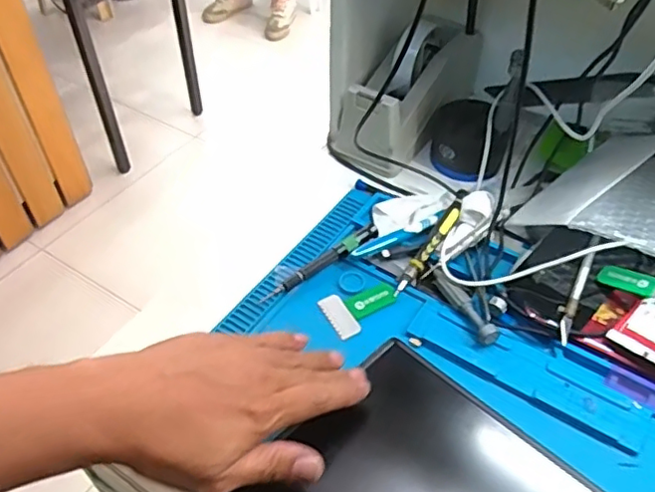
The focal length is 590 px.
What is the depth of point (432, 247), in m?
0.537
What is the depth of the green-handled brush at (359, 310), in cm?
51.4
